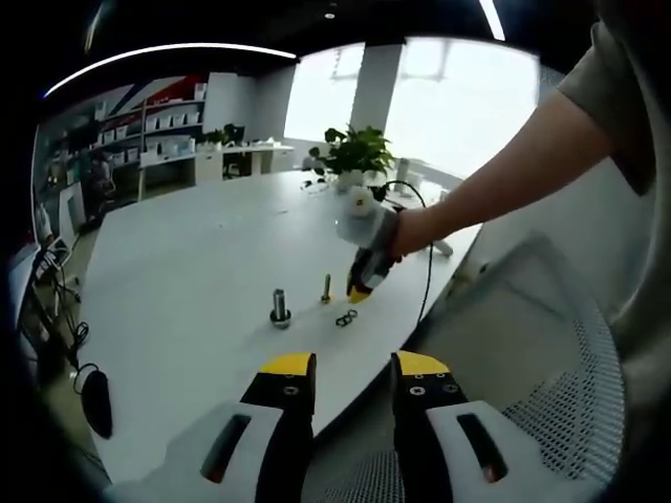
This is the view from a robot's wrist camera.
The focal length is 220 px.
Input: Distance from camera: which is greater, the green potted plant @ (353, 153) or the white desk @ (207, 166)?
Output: white desk
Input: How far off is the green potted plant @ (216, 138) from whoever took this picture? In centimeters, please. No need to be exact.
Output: 248
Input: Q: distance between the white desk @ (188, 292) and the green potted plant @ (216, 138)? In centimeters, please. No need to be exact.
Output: 320
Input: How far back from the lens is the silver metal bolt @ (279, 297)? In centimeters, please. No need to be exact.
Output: 32
